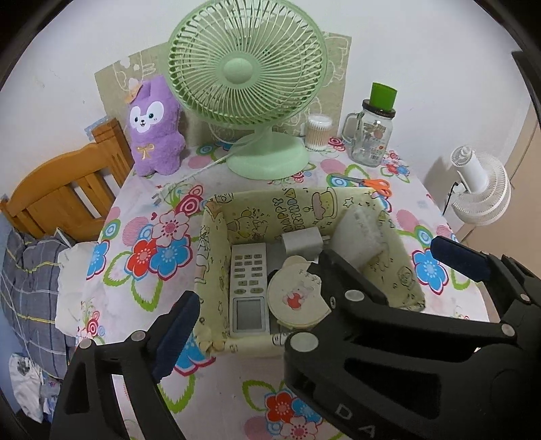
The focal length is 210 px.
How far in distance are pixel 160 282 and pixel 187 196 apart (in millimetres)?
172

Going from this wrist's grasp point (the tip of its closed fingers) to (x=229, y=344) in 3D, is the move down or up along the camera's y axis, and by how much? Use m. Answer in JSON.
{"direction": "down", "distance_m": 0.041}

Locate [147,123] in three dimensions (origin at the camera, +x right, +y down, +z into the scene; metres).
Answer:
(-0.253, -0.228, 0.319)

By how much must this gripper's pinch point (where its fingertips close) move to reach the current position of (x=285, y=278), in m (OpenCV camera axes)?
(0.014, 0.011, 0.094)

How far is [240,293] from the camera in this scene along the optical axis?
8.96 inches

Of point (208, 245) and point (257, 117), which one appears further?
point (257, 117)

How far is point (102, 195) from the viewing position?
489 mm

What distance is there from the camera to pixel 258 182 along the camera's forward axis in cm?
37.8

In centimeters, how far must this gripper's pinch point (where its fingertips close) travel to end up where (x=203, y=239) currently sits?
8.8

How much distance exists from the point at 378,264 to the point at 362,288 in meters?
0.164

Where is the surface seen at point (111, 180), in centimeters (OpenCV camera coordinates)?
(-49.9, -17.4, 48.1)

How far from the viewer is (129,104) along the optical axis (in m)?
0.304

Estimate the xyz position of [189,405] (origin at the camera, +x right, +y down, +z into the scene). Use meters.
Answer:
(-0.097, 0.197, 0.168)

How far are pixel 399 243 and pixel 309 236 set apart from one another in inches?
4.17

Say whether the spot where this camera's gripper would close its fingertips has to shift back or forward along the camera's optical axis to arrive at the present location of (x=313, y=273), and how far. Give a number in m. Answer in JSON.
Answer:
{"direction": "forward", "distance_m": 0.091}

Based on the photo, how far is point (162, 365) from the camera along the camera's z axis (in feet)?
0.214

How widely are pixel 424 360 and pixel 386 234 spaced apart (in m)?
0.184

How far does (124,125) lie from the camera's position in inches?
14.73

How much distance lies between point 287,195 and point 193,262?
16.4 cm

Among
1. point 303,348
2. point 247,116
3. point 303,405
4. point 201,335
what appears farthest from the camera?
point 247,116

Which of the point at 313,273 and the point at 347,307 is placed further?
the point at 313,273

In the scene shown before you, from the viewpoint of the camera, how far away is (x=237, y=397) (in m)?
0.180

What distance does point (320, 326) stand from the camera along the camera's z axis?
63 mm

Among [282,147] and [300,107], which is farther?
[282,147]

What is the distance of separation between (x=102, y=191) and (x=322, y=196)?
64.4 cm

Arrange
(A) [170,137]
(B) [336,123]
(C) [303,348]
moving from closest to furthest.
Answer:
(C) [303,348]
(A) [170,137]
(B) [336,123]

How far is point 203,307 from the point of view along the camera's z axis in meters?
0.150
